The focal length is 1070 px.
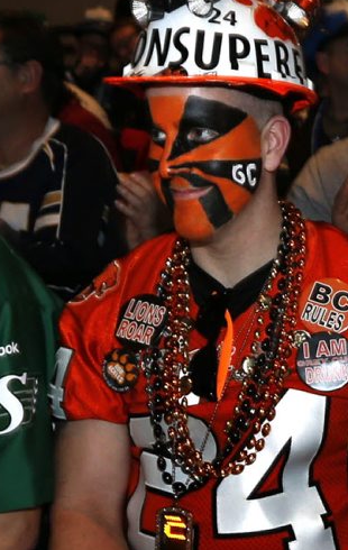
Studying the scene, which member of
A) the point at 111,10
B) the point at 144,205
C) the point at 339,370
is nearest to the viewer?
the point at 339,370

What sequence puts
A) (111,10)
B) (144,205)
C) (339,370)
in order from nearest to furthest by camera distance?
1. (339,370)
2. (144,205)
3. (111,10)

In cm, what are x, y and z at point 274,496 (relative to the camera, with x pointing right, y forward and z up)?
(21, 229, -47)

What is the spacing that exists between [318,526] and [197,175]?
0.80 metres

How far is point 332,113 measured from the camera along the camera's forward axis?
5071mm

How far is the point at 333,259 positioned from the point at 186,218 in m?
0.35

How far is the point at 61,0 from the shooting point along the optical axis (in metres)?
11.0

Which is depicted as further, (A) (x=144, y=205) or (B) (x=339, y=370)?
(A) (x=144, y=205)

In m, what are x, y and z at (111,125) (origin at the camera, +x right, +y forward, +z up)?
(-0.40, 6.84, 0.96)

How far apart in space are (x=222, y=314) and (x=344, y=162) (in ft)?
5.91

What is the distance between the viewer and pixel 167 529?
92.3 inches

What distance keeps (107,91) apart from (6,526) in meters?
5.72

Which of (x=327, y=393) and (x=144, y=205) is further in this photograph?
(x=144, y=205)

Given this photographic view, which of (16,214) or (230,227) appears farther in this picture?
(16,214)

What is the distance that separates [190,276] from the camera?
2506 mm

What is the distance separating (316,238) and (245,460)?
0.54 m

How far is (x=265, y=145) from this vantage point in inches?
96.0

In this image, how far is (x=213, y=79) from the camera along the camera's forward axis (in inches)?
90.3

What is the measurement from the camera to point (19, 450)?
2.26 meters

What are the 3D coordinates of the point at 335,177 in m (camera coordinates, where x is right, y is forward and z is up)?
(0.61, 4.05, 0.37)

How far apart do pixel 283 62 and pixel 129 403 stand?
841 mm

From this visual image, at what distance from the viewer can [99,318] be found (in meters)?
2.49

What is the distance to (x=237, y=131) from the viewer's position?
2.37 m
